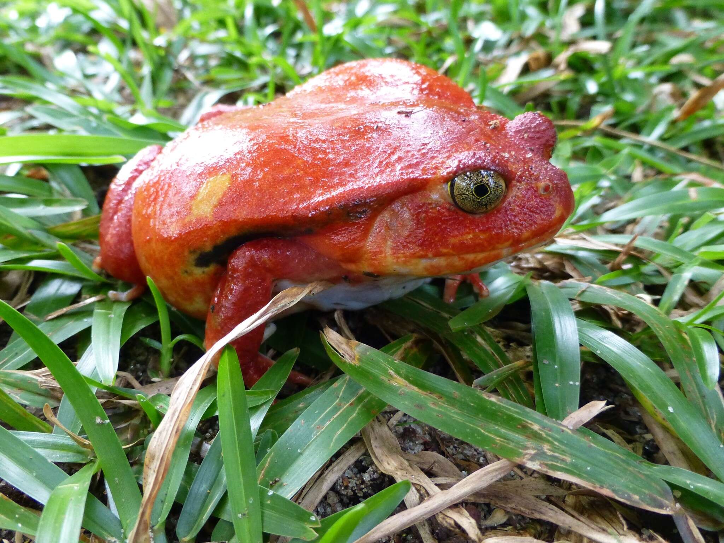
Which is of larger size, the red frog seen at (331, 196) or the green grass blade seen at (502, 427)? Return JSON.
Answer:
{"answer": "red frog"}
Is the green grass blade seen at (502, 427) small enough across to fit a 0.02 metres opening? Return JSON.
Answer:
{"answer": true}
